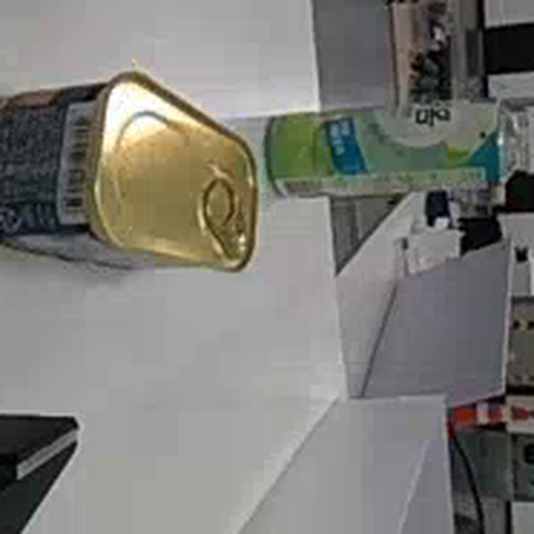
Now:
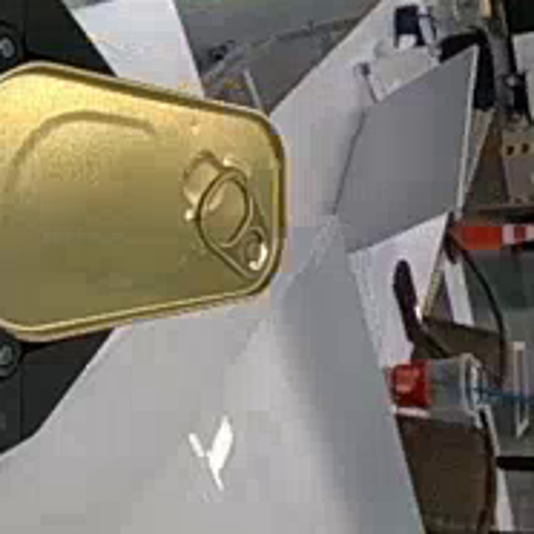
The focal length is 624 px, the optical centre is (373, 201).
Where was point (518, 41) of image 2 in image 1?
[502, 220]
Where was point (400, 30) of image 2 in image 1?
[433, 211]
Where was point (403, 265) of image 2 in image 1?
hidden
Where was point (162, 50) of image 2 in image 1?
[316, 231]
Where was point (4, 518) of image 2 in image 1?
out of view
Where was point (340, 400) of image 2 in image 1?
out of view
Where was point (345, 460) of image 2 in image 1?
out of view
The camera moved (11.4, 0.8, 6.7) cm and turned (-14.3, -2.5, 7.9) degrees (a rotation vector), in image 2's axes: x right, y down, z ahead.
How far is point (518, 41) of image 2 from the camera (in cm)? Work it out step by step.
Same point in image 1: (502, 220)
Lens distortion: small
With the camera's turn undone = (502, 220) rotated by (14.3, 2.5, -7.9) degrees = (525, 41)
Parallax in x = 525 - 518 = 7 px, too small to triangulate
Estimated depth ~ 1079.2 cm
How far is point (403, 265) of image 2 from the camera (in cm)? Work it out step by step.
Same point in image 1: hidden, so can't triangulate
Estimated depth ~ 124.1 cm
